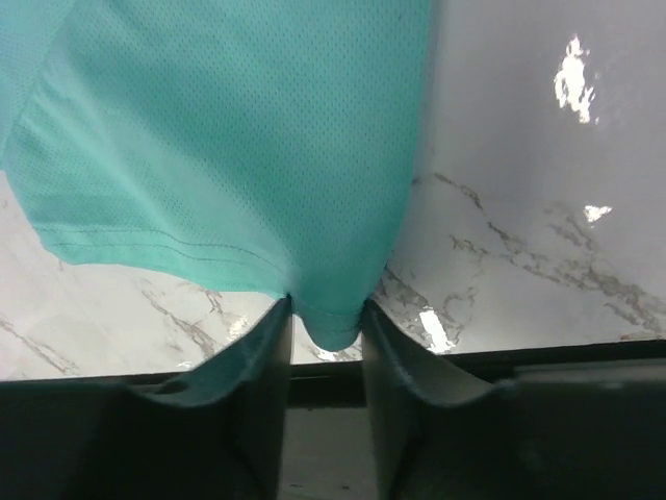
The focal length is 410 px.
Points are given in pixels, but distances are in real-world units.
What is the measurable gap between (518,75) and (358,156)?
4.4 centimetres

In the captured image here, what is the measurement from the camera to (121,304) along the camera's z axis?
0.21m

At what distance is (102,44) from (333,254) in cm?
9.4

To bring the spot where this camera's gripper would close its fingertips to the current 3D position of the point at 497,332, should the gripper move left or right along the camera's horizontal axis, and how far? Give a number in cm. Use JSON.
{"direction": "right", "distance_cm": 5.9}

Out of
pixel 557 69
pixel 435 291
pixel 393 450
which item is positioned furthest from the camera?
pixel 435 291

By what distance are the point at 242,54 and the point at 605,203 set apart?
105 mm

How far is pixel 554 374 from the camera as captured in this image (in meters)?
0.14

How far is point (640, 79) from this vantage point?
9.0 cm

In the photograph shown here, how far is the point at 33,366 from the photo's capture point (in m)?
0.29

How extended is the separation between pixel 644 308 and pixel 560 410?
0.11m

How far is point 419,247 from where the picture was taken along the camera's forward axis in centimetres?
13.1

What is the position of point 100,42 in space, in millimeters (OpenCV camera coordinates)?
(-68, -62, 119)

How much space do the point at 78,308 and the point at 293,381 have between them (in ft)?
0.42

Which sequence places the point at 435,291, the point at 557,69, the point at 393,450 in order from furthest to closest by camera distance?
the point at 435,291
the point at 557,69
the point at 393,450

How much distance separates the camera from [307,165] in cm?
11.9

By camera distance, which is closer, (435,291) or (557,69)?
(557,69)

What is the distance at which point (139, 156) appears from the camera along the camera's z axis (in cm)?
13.4

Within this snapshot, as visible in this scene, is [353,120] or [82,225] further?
[82,225]

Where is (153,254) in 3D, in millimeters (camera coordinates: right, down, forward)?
(-74, 2, 168)

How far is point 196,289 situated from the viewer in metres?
0.18

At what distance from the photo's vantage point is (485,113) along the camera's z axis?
10.4cm

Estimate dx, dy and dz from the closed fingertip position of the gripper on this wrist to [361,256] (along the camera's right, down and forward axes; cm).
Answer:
(1.2, -1.9, -1.7)

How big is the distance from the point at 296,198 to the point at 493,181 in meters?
0.06

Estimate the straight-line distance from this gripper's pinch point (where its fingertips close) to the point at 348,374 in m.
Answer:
0.04

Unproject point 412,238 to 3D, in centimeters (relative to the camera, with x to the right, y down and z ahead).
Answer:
(2.6, -0.4, 13.0)

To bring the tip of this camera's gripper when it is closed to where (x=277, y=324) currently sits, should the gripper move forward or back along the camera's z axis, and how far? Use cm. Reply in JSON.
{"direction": "back", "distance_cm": 3.4}
